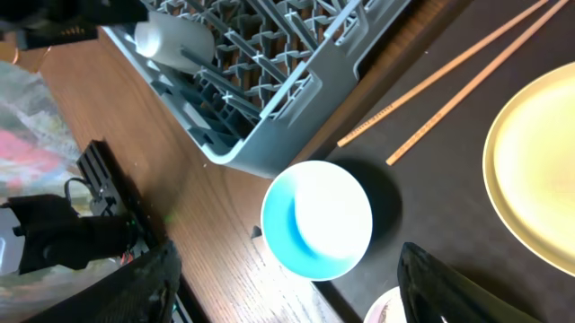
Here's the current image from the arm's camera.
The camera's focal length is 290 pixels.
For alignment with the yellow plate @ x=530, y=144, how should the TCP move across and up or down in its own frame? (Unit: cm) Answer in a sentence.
Move 22.2 centimetres to the right and 2.5 centimetres down.
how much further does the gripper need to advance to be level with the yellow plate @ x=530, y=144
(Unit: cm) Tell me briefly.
17.4 centimetres forward.
